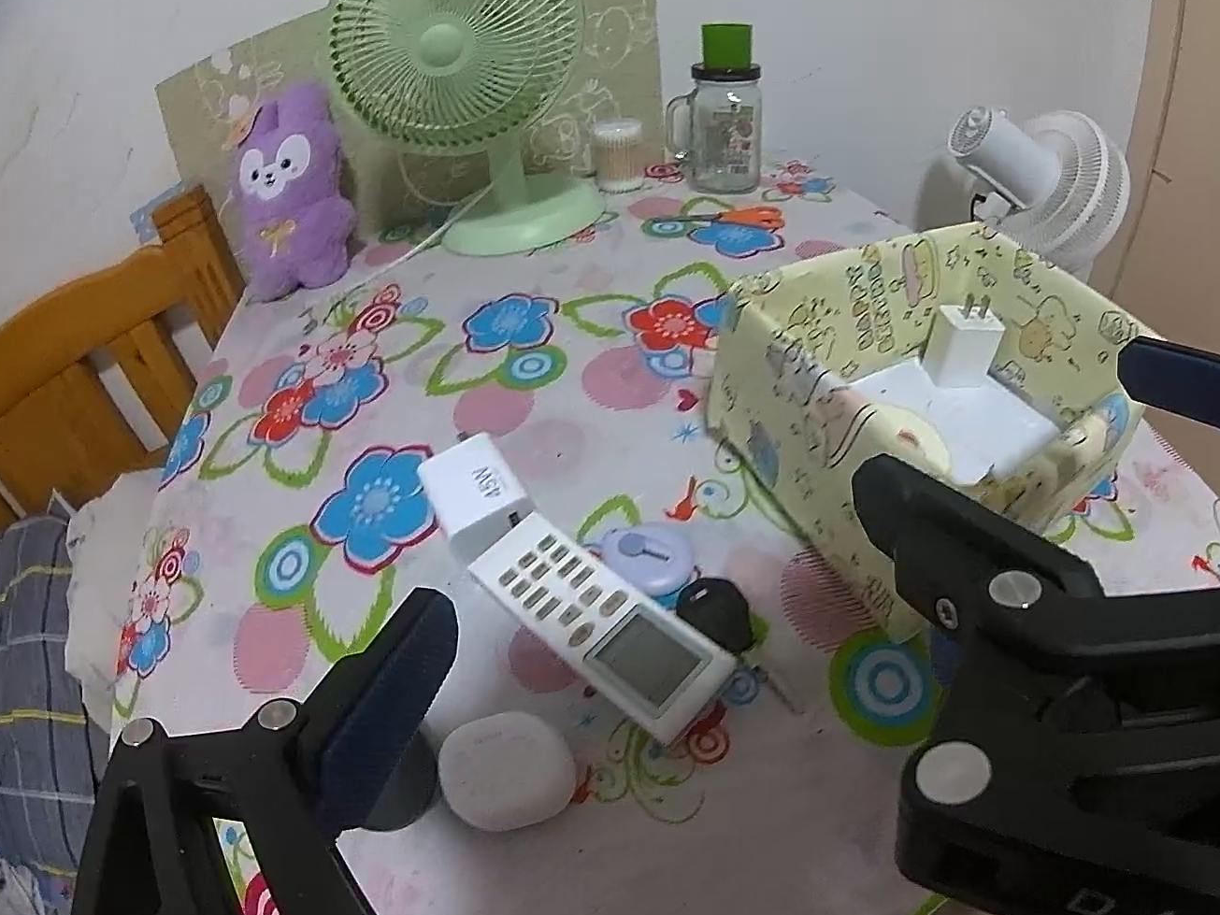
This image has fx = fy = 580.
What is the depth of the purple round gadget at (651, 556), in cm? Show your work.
Physical span ≈ 3.8 cm
Edge pixels: (624, 529), (681, 586)
Apparent span = √((681 − 624)² + (586 − 529)²) = 81 px
Distance from the camera = focal length × physical span / apparent span = 580 × 3.8 / 81 = 27.2 cm
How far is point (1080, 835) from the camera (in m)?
0.032
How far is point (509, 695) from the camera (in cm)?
21.8
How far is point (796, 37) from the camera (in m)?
0.607
